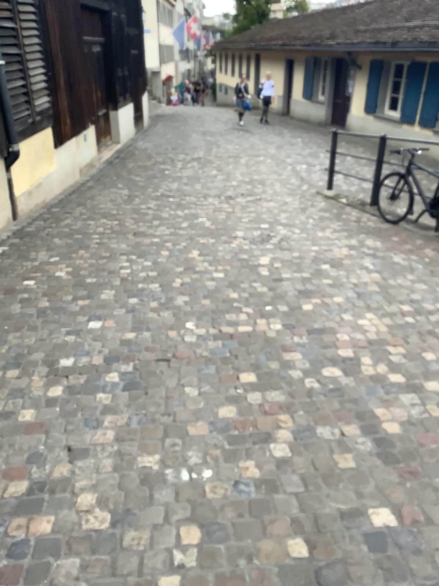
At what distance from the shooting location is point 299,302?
3.72 meters

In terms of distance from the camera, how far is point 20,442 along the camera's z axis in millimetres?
2201

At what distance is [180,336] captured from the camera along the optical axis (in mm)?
3193

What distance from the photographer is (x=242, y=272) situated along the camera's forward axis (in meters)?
4.32

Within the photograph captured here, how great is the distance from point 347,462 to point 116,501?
38.2 inches

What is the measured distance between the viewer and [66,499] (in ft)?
6.15

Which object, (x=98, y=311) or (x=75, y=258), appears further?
(x=75, y=258)

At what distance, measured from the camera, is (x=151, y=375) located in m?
2.74

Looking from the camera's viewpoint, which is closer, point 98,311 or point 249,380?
point 249,380

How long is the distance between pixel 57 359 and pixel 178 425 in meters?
1.01

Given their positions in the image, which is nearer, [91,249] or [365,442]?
[365,442]

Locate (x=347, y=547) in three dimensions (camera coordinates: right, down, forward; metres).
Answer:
(0.45, 0.90, 1.66)

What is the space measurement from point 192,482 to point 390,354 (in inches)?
61.9

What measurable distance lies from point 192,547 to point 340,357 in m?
1.58

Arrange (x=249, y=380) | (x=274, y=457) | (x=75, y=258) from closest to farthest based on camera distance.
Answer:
(x=274, y=457) < (x=249, y=380) < (x=75, y=258)

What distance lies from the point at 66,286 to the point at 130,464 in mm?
2274

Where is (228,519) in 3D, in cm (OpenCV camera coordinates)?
(4, 86, 178)

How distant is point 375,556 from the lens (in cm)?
163

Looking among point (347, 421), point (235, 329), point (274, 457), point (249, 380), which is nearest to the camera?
point (274, 457)

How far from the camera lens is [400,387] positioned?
103 inches

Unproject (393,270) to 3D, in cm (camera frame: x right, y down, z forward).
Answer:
(159, -15, 440)

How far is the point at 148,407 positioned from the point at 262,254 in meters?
2.60

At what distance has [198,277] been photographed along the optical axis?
4215mm
